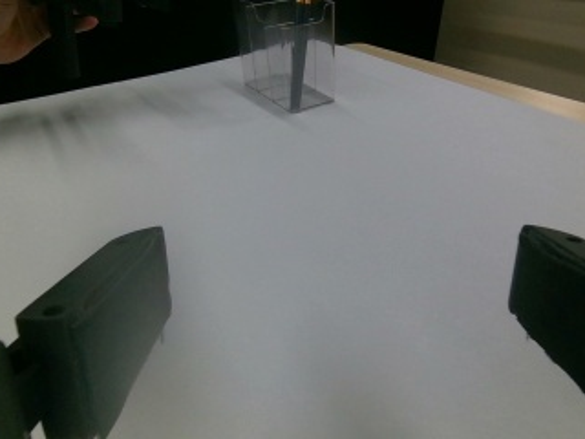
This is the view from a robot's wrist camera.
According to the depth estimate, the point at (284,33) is 382 millimetres from the camera.
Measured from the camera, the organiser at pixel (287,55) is 390 millimetres away.
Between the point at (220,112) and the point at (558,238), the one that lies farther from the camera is the point at (220,112).
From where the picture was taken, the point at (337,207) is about 280 millimetres away.
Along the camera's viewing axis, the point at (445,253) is 234 millimetres out.
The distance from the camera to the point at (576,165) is 298 millimetres.
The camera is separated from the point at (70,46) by 416 millimetres.
